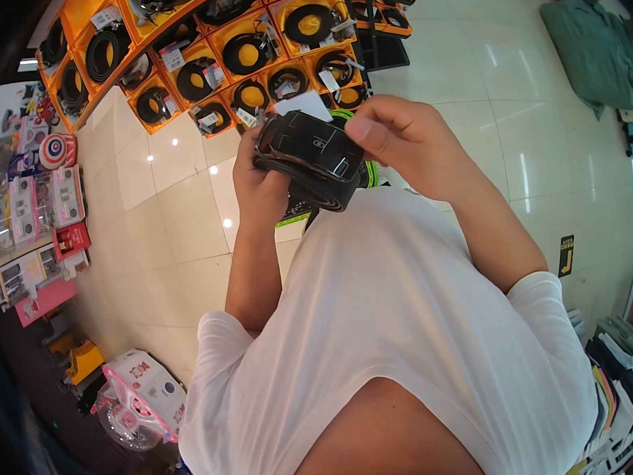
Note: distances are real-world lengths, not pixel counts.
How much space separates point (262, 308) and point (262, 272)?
0.061m

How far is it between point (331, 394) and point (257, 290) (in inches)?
7.83

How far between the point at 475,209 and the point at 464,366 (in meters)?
0.135

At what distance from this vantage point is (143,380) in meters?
1.930

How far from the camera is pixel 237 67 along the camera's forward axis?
464 millimetres

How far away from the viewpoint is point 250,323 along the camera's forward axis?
0.341 m

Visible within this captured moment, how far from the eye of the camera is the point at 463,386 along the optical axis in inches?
5.00

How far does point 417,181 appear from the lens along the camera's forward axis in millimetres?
174

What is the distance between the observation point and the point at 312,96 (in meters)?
0.261

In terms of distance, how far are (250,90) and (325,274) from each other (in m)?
0.745

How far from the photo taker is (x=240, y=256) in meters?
0.310

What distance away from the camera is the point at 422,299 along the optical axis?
19.4 cm

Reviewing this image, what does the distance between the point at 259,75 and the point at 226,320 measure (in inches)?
28.62

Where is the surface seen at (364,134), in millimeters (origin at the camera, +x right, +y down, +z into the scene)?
(33, -74, 163)

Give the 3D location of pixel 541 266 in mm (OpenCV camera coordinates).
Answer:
(279, 33, 209)

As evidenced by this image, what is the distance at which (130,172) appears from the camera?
1727 millimetres

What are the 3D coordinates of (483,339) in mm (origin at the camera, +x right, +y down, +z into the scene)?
(131, 80, 150)

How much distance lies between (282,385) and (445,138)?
9.24 inches
